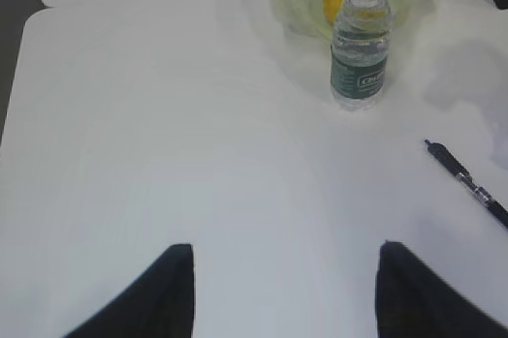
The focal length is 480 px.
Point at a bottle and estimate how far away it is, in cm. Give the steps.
Location: (363, 24)
Edges: (333, 29), (389, 36)
Span in the image = √((389 − 333)² + (36 − 29)²) = 56 px
Actual span ≈ 5.5 cm
Depth = focal length × actual span / span in the image = 480 × 5.5 / 56 = 47.1 cm
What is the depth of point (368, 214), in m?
0.488
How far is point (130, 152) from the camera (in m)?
0.555
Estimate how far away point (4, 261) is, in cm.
49.8
